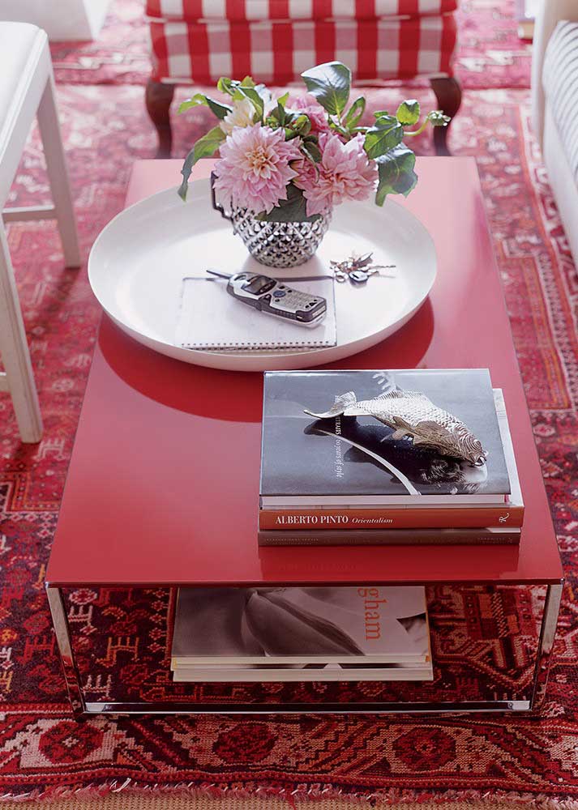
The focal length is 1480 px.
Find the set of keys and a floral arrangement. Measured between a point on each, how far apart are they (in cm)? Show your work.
Set of keys: at (358, 269), depth ≈ 234.4 cm
Floral arrangement: at (305, 147), depth ≈ 216.2 cm
Difference in the image plane ≈ 18.4 cm
Depth difference = 234.4 - 216.2 = 18.2 cm
Total distance = √(difference in the image plane² + depth difference²) = √(18.4² + 18.2²) = 25.9 cm
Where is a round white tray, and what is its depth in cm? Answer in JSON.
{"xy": [210, 240], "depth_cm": 241.8}
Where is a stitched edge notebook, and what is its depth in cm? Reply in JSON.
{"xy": [246, 321], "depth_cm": 223.2}
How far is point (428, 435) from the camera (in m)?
1.930
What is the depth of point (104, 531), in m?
1.979
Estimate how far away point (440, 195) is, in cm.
251.9
